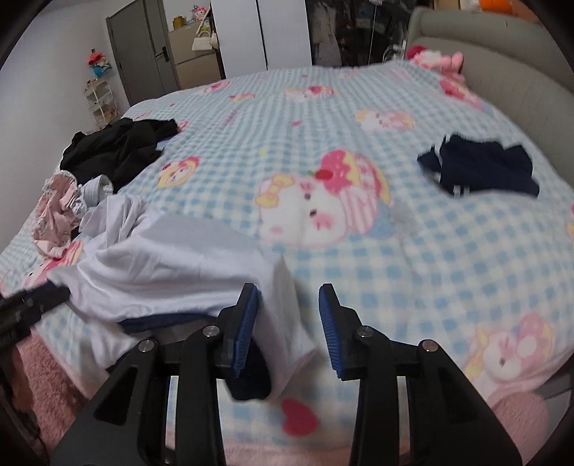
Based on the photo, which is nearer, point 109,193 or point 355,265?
point 355,265

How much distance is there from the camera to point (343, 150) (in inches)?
14.27

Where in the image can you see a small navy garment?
(481,165)

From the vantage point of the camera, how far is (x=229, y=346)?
0.223 feet

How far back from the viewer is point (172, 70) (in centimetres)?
175.5

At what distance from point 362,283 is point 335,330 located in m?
0.13

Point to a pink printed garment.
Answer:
[57,215]

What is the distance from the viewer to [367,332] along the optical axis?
74 mm

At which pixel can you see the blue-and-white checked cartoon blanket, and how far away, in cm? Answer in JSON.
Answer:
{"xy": [448, 258], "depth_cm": 19.9}

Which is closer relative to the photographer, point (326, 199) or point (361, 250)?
point (361, 250)

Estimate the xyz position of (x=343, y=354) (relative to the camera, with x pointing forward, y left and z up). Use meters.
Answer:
(0.067, -0.020, -0.042)

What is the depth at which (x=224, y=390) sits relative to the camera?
0.493 ft

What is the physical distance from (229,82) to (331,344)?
4.339 ft

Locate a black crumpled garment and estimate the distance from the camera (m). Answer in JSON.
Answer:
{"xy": [115, 151], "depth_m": 0.402}

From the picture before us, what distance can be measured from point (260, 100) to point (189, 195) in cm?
51.8

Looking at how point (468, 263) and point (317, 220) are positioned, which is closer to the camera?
point (468, 263)

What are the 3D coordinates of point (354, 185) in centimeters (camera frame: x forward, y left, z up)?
(30.3, -9.9, 7.0)

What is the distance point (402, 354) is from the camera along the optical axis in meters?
0.06

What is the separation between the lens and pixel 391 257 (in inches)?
8.28

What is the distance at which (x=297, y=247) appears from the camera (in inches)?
9.64

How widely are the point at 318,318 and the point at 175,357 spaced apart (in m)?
0.14
